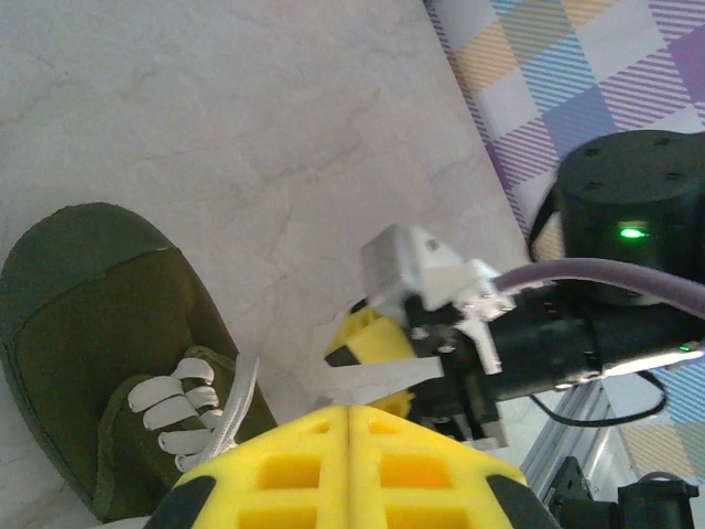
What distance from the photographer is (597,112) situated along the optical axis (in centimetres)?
64.4

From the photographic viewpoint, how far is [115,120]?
27.6 centimetres

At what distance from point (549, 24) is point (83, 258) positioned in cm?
73.4

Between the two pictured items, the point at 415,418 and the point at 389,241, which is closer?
the point at 389,241

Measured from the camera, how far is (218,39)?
1.185 feet

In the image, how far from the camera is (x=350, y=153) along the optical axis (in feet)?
1.438

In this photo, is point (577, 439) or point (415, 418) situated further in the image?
point (577, 439)

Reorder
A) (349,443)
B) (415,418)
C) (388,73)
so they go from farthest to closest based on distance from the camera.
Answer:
(388,73) → (415,418) → (349,443)

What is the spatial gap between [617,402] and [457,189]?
1.530 feet

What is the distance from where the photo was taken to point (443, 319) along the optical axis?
0.623 ft

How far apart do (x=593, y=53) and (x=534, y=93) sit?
0.306 ft

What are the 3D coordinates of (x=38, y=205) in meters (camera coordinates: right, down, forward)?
(-0.166, -0.033, 0.231)

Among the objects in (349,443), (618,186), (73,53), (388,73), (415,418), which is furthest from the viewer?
(388,73)

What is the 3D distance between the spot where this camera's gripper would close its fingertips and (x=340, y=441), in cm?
2.0

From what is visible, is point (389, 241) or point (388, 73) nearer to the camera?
point (389, 241)

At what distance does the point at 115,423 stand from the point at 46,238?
9.0 centimetres

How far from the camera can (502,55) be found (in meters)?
0.714

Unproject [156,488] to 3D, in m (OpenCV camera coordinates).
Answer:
(-0.082, 0.097, 0.186)

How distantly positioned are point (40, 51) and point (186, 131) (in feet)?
0.305

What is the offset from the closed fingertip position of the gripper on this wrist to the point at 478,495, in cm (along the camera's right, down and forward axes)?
(1.7, -0.4, -3.4)

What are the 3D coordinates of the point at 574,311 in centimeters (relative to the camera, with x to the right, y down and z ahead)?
(11.8, 2.3, 22.3)

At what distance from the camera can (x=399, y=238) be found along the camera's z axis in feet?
0.645

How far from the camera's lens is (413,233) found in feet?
0.655

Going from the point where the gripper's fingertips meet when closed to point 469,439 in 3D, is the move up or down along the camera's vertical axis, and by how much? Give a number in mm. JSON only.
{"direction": "down", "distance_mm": 56}

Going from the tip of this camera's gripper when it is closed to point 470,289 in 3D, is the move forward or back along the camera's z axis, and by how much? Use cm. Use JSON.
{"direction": "forward", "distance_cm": 9.2}

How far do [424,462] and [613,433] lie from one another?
777 millimetres

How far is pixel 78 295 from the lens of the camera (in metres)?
0.197
